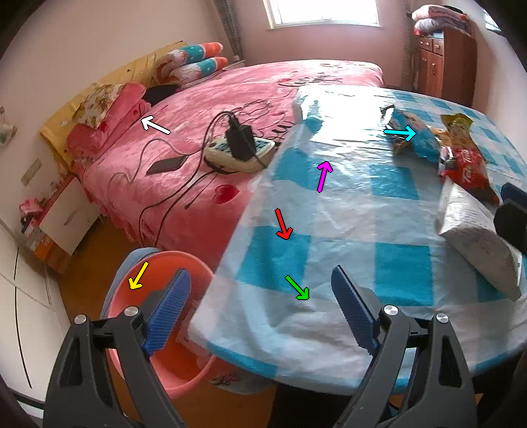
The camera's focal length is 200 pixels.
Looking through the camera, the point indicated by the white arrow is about 46 inches away.
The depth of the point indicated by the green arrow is 5 inches.
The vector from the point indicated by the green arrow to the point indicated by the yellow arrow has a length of 11 inches.
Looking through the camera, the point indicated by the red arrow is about 7 inches away.
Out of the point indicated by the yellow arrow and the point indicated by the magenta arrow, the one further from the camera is the point indicated by the yellow arrow.
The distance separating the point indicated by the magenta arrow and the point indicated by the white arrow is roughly 58 inches.
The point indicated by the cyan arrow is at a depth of 7 inches.
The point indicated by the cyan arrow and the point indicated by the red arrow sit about 8 inches from each other.
